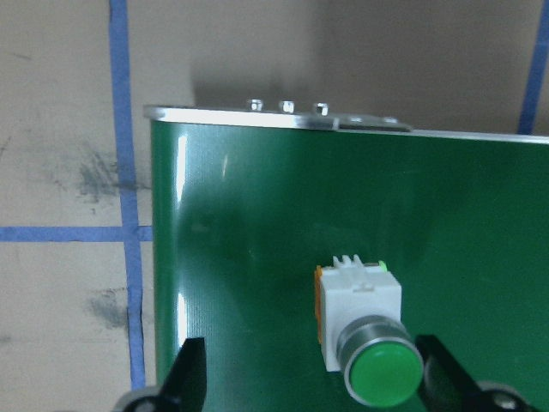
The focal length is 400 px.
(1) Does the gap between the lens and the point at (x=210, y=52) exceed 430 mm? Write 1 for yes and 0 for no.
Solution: 0
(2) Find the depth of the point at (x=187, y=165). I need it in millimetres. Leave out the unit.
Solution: 169
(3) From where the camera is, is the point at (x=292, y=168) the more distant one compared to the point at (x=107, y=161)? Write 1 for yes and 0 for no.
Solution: 0
